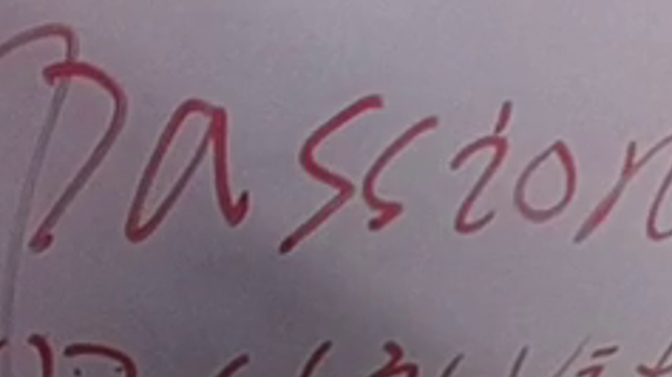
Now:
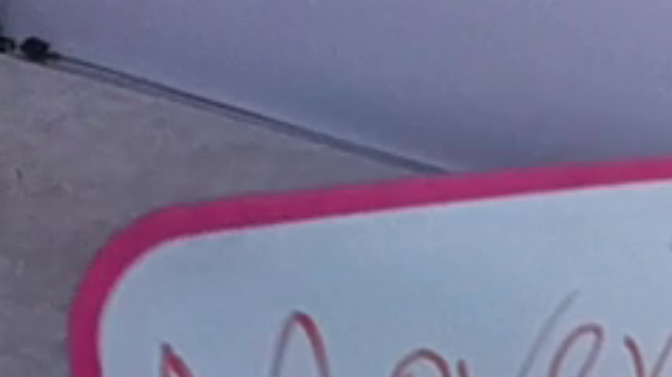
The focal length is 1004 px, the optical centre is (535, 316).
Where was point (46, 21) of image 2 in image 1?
out of view
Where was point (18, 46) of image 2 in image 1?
out of view
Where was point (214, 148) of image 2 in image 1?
hidden
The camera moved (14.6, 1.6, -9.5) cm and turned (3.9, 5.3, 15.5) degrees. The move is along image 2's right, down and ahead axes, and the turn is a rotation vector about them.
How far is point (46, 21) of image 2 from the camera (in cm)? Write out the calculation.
Same point in image 1: out of view, so can't triangulate
Depth: about 64.6 cm
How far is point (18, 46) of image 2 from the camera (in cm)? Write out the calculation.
Same point in image 1: out of view, so can't triangulate
Depth: about 66.1 cm
